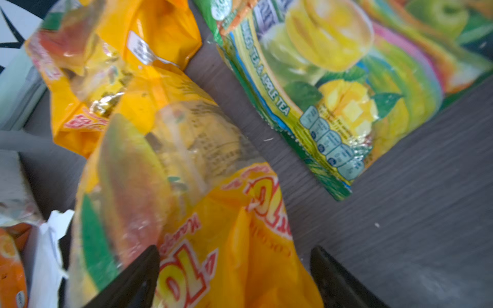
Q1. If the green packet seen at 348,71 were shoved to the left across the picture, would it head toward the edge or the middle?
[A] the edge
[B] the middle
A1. [B]

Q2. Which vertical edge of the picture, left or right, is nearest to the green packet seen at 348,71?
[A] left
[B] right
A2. [B]

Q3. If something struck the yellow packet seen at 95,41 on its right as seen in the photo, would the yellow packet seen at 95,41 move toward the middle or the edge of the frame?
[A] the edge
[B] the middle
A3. [A]

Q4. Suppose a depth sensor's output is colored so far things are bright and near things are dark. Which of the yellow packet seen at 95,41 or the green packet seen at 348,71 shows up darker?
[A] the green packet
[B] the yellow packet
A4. [A]

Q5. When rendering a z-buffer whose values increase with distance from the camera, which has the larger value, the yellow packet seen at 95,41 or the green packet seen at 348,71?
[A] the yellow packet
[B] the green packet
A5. [A]

